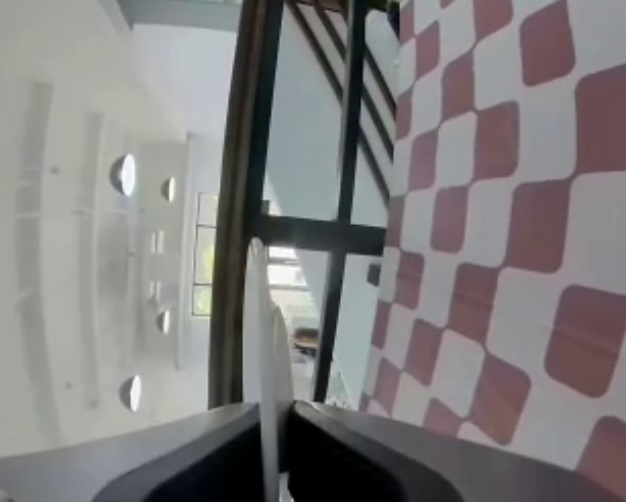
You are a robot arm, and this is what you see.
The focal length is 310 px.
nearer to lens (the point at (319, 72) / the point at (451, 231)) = the point at (451, 231)
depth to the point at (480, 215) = 13.0 inches
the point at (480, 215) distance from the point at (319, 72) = 82.2 inches
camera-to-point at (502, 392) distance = 10.9 inches
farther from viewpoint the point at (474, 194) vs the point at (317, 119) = the point at (317, 119)
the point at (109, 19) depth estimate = 76.7 inches
